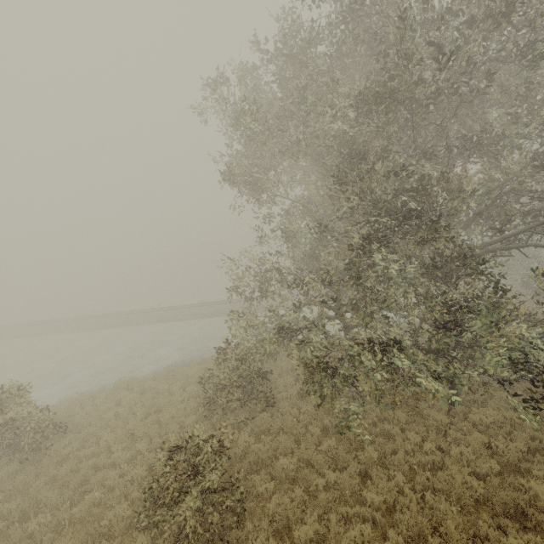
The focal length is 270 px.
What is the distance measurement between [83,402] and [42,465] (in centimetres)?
483

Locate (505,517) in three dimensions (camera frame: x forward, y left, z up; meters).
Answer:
(6.63, -5.69, -5.98)

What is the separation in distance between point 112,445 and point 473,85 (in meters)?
16.8

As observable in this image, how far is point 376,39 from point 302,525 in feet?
40.3

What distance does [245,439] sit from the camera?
991 centimetres

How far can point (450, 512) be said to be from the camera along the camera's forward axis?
6.75m

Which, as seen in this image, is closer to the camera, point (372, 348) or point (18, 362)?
point (372, 348)

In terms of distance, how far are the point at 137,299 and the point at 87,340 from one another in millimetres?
26840

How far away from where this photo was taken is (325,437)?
10.0 m

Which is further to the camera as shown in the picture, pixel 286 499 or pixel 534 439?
pixel 534 439

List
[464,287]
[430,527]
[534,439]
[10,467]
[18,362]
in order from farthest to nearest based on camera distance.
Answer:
1. [18,362]
2. [10,467]
3. [534,439]
4. [464,287]
5. [430,527]

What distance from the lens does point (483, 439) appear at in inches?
325

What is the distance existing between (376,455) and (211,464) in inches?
196

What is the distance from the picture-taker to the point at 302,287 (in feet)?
31.9

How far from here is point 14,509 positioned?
8391 mm

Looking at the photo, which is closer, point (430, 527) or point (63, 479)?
point (430, 527)

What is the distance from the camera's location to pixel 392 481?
24.8 ft

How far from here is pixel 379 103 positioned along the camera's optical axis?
21.0ft

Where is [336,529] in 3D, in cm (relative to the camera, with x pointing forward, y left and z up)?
(633, -149, -599)

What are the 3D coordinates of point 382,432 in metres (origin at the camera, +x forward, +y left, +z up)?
(9.84, -3.98, -5.80)

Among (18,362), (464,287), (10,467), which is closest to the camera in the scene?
(464,287)

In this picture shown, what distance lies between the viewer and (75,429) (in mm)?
11984

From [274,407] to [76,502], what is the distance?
706 centimetres
